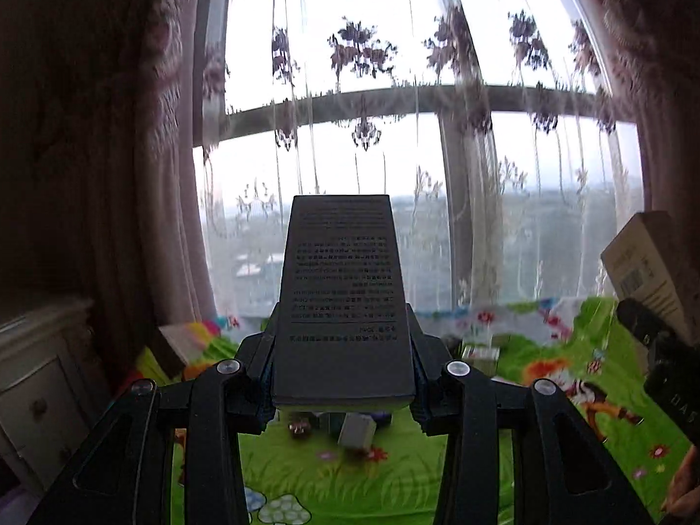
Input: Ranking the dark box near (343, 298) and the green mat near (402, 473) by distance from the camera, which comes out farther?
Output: The green mat
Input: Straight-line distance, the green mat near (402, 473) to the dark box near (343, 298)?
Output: 32.8 cm
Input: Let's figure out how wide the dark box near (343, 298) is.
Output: 4.1 cm
